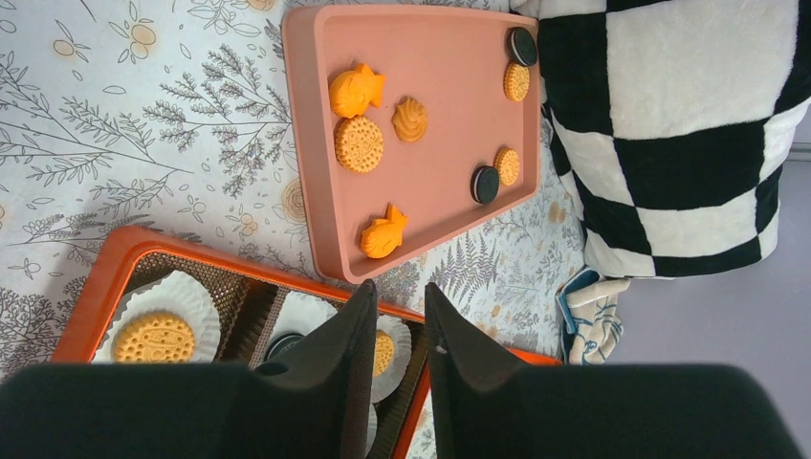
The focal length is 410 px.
[INFO] gripper advance to level with the orange fish-shaped cookie at x=356, y=88: 222 millimeters
[INFO] the orange fish-shaped cookie at x=356, y=88 left/right from fingers: left 40 millimeters
[INFO] forward reach from the fingertips to the pink tray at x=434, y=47: 324 millimeters
[INFO] TCP to the orange box at x=142, y=253 along tool axis: 53 millimeters
